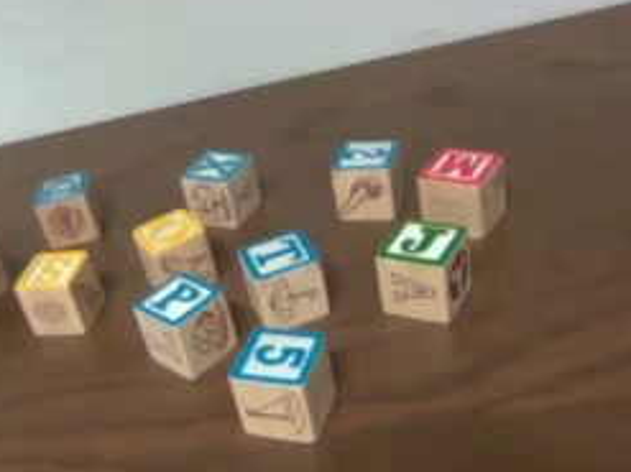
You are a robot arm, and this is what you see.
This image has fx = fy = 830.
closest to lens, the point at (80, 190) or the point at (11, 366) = the point at (11, 366)
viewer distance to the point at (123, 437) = 0.328 m
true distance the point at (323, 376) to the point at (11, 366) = 0.162 m
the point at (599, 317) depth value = 0.349 m
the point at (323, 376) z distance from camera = 0.312 m
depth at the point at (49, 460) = 0.322 m
